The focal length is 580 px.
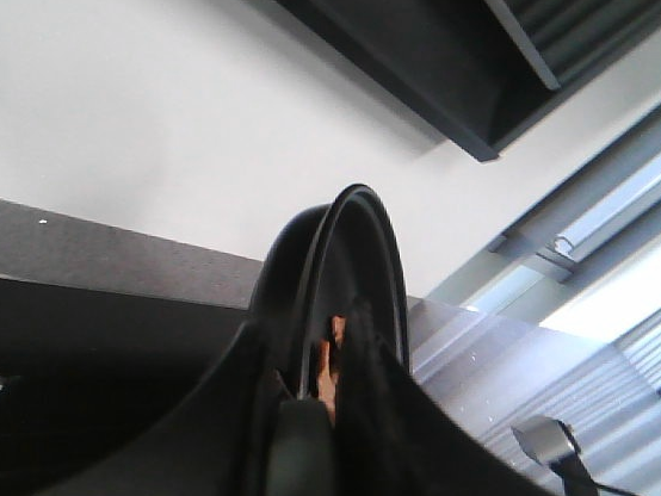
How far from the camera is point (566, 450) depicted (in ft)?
1.295

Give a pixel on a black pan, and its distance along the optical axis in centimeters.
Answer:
(346, 249), 28.3 centimeters

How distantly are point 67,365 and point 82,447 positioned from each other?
0.075 m

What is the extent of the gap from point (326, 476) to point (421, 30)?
1.786 feet

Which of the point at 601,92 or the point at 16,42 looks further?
the point at 601,92

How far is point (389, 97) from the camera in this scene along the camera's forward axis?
680 mm

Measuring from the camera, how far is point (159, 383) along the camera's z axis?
1.737 feet

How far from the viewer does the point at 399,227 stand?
36.40 inches

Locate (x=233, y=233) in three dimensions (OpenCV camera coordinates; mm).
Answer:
(-124, -19, 740)

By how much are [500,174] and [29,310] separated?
0.719 meters

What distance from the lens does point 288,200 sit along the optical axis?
741 millimetres

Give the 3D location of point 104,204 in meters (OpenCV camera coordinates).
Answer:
(-0.235, -0.045, 0.605)

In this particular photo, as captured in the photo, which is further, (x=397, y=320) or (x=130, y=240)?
(x=130, y=240)

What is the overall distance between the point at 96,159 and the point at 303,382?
18.23 inches

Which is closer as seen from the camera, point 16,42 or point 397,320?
point 397,320

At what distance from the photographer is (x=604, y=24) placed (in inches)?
26.47

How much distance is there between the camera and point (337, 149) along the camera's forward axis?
70.7cm

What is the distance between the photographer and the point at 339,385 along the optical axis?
0.117m
